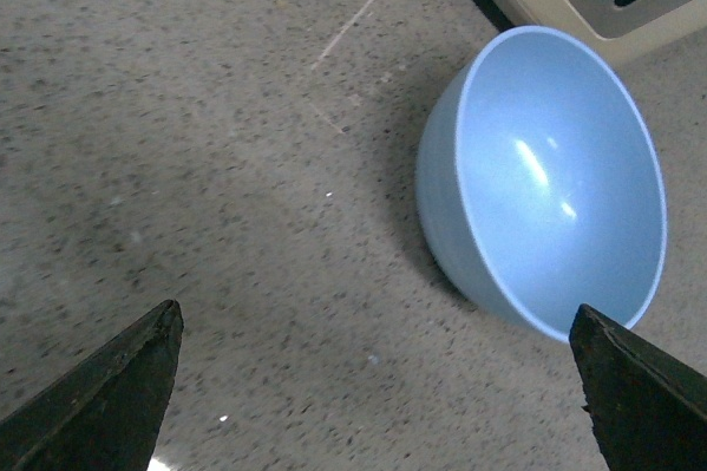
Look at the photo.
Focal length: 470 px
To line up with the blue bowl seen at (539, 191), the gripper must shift right.
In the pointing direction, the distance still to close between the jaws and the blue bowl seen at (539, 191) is 15.6 cm.
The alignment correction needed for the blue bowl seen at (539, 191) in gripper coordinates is 10.6 cm right and 4.2 cm down.
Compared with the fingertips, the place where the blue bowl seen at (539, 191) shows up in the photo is higher.
